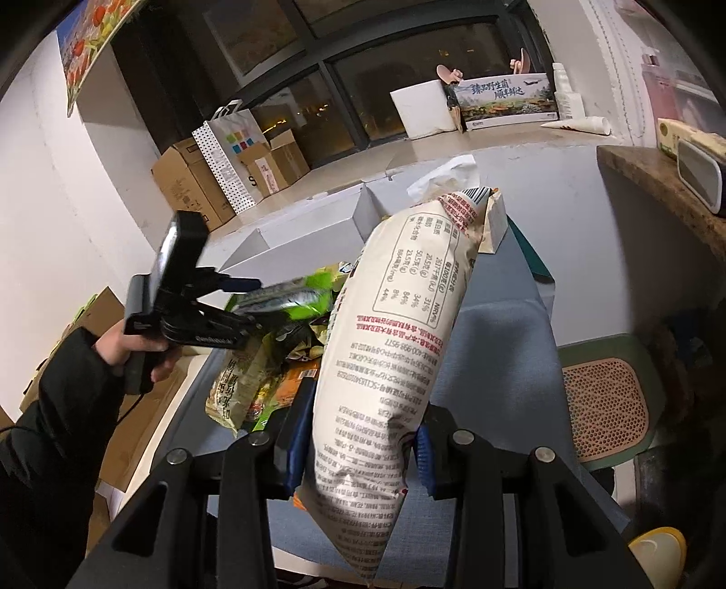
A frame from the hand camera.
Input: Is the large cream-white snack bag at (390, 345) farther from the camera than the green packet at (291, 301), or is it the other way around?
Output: green packet
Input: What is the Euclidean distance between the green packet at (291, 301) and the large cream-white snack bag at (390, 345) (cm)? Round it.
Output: 24
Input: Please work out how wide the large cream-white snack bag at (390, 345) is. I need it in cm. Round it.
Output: 4
